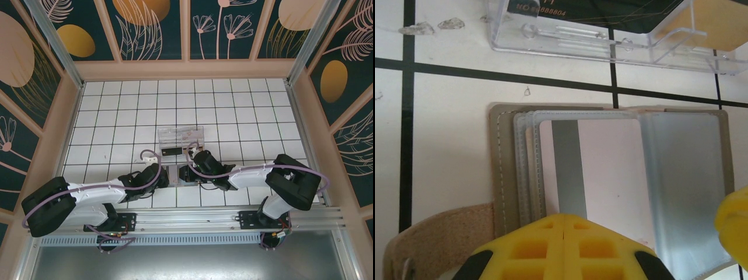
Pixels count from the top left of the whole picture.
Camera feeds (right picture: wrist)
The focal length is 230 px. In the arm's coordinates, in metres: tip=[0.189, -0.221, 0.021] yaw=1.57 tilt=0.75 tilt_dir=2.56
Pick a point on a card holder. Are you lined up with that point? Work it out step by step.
Card holder: at (684, 187)
Spot straight below the gripper: (550, 219)
Error right in the picture ≈ 0.082 m
Error up in the picture ≈ 0.013 m
Picture right, in the arm's axes = (cos(yaw), sin(yaw)) = (cos(1.57), sin(1.57)) = (0.001, 1.000)
Picture up, in the arm's axes = (-sin(yaw), cos(yaw)) = (-1.000, 0.001)
Move = error right × picture right + error up × picture up = 0.082 × (0.001, 1.000) + 0.013 × (-1.000, 0.001) = (-0.013, 0.082) m
Goal = tip + move = (0.189, -0.221) + (-0.013, 0.082) = (0.176, -0.139) m
Length of the move = √((-0.013)² + 0.082²) = 0.083 m
Lined up (within 0.02 m)? 0.083 ≥ 0.02, so no
